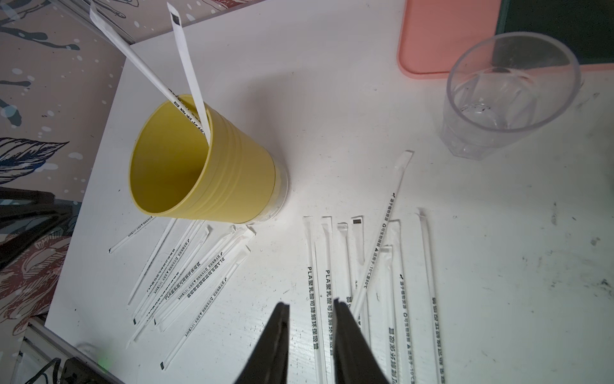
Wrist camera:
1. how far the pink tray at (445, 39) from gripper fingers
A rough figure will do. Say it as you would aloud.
Thirty-five centimetres.
